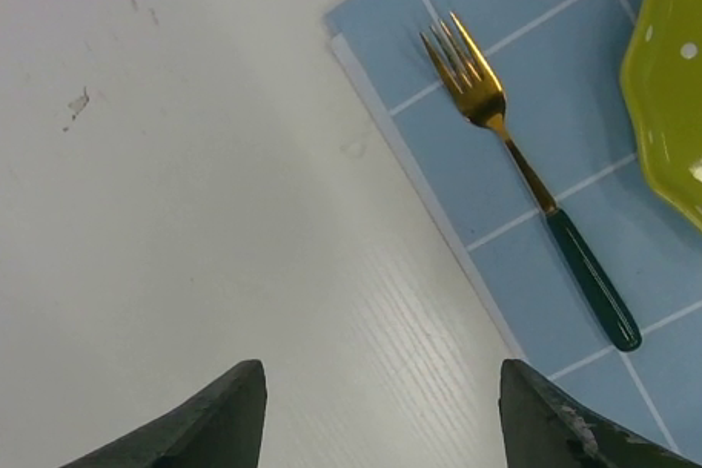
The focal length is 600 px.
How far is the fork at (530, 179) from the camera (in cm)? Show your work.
Real span: about 19.4 cm
Endpoints: (436, 25), (634, 349)
Span in pixels = sqrt((634 - 436)^2 + (349 - 25)^2) = 380 px
Distance = focal length * real span / span in pixels = 600 * 19.4 / 380 = 30.6 cm
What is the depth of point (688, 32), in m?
0.281
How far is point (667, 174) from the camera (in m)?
0.285
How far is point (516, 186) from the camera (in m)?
0.311
